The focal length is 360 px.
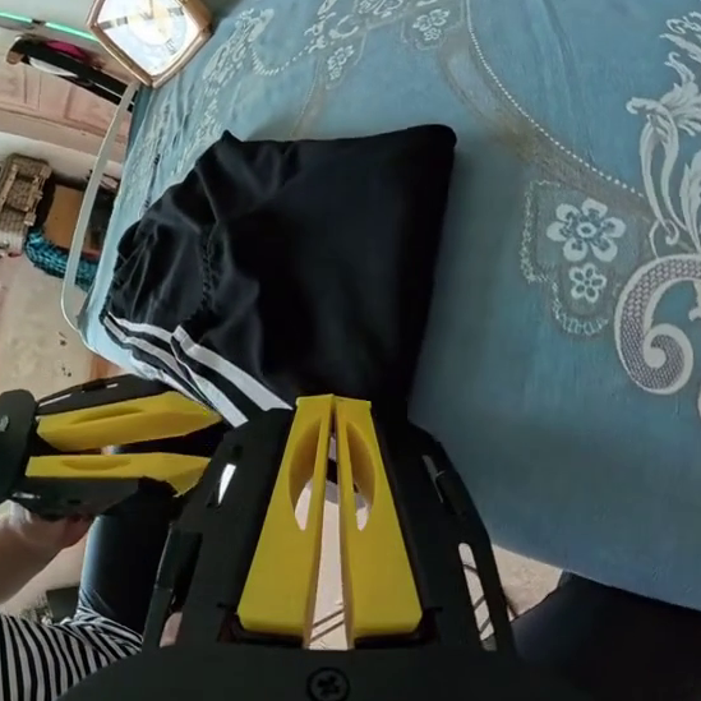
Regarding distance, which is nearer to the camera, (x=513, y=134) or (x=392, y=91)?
(x=513, y=134)

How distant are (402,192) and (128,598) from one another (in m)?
0.656

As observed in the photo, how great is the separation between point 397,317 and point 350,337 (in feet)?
0.156

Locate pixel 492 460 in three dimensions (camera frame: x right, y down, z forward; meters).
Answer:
(0.102, 0.075, 0.237)

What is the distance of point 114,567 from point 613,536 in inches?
25.77

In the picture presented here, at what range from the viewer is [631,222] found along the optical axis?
0.663ft

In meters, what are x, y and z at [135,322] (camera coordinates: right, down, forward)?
(-0.460, -0.074, 0.696)

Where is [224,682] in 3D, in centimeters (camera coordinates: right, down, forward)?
(-1.9, 4.9, 3.6)

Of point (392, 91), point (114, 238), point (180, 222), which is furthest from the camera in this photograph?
point (114, 238)

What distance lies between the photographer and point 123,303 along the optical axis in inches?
29.54

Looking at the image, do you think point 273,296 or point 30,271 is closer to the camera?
point 273,296

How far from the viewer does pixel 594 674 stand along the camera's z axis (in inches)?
6.09

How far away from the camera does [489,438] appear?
24.2cm

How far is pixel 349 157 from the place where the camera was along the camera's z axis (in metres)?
0.341

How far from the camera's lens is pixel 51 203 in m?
2.379

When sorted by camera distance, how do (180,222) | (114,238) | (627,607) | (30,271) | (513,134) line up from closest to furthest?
1. (627,607)
2. (513,134)
3. (180,222)
4. (114,238)
5. (30,271)

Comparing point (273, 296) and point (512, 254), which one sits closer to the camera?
point (512, 254)

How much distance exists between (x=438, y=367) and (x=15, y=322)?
456.2cm

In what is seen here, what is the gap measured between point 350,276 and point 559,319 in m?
0.178

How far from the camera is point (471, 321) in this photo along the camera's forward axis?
0.269 meters

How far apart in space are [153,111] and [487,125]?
4.915 feet

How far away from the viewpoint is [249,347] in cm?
37.9

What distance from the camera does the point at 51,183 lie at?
2340 mm
